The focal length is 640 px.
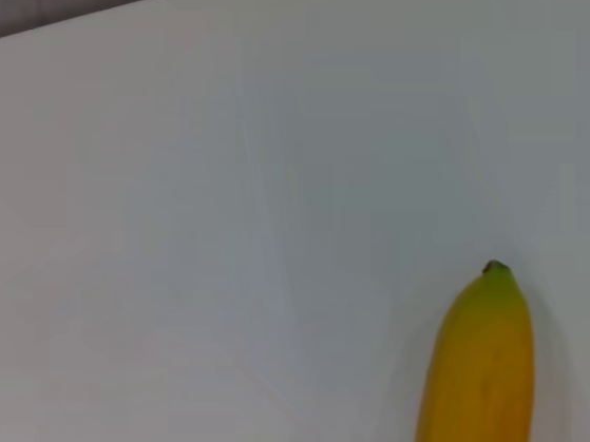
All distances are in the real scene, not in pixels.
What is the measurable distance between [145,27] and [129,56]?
0.023 meters

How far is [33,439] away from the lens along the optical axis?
0.255 meters

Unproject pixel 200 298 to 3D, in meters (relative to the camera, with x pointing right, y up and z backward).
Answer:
(-0.041, -0.033, -0.276)

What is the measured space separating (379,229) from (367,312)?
0.040 metres

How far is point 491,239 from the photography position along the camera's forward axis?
263mm

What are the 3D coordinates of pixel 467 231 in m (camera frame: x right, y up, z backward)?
(0.071, -0.004, -0.268)

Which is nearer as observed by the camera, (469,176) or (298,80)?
(469,176)

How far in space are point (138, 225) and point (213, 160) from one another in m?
0.048

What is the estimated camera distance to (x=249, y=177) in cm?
30.9

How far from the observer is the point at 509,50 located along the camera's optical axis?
0.323 metres

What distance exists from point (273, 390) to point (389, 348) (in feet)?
0.154

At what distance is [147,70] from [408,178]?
0.561 ft

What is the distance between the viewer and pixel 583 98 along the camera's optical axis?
0.296m

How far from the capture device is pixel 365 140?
307mm

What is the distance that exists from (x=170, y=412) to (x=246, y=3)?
244mm

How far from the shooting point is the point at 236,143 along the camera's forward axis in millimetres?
323

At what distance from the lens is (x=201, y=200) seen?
1.008ft

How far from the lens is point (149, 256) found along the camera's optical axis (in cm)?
29.5

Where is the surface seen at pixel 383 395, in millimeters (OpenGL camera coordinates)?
(32, -64, -236)

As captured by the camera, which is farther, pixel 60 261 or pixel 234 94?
pixel 234 94

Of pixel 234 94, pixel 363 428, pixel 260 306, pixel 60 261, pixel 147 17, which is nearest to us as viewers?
pixel 363 428

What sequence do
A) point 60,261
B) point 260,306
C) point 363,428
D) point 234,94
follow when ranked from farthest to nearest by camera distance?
point 234,94 > point 60,261 > point 260,306 > point 363,428

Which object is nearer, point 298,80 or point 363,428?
point 363,428
